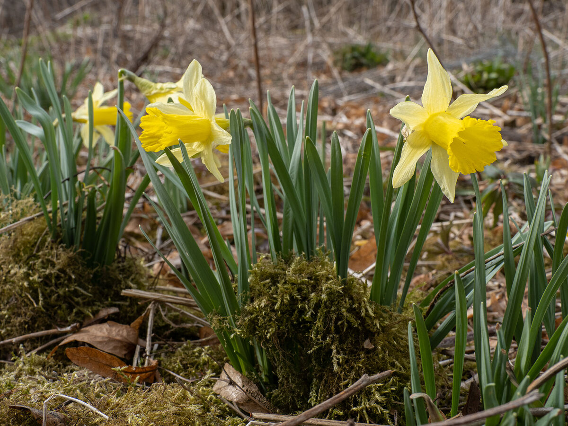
> Which lies at a shorter distance from the camera: the daffodil flower center at (172, 129) or the fallen leaf at (110, 363)?
A: the daffodil flower center
B: the fallen leaf
A
> What's the difference between how far the surface at (65, 307) is and how far the pale yellow petal at (436, 86) is from the camera?
A: 72 millimeters
B: 128 millimeters
B
> Can you see whether the surface at (58, 293) or the surface at (231, 308) is farther from the camera?
A: the surface at (231, 308)
B: the surface at (58, 293)
B
